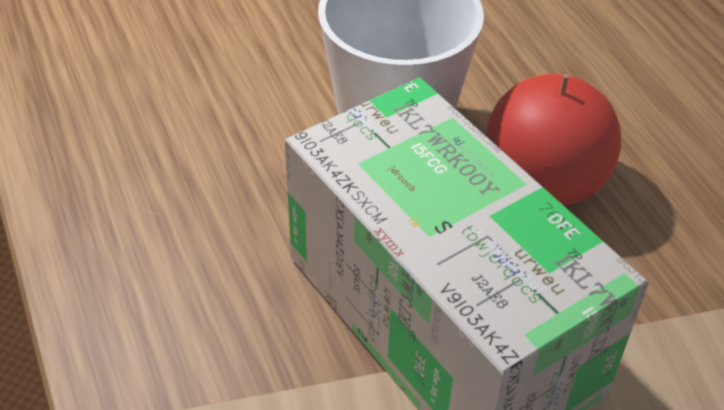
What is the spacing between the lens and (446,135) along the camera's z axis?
403 mm

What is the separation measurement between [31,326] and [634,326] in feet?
0.836

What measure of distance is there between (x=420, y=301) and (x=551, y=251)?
5.0 centimetres

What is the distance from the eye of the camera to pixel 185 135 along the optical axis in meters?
0.509

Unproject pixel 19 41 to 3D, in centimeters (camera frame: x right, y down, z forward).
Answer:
(-18.6, -8.9, 55.7)

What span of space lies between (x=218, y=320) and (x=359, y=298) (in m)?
0.067

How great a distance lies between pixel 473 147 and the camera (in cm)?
39.9

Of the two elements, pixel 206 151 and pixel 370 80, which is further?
pixel 206 151

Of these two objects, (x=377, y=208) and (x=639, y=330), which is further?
(x=639, y=330)

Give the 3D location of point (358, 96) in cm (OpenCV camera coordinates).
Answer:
(-0.2, -4.8, 45.9)

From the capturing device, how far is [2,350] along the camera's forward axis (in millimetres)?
1242

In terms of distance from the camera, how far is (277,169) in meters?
0.494

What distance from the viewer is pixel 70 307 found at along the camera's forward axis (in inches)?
17.20

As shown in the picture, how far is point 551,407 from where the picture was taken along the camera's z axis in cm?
37.8

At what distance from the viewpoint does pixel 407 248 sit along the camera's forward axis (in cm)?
36.4

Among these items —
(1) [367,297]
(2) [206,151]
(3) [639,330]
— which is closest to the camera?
(1) [367,297]

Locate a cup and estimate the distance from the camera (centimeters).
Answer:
(398, 40), 50.4 centimeters

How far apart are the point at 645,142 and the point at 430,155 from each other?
0.164 meters
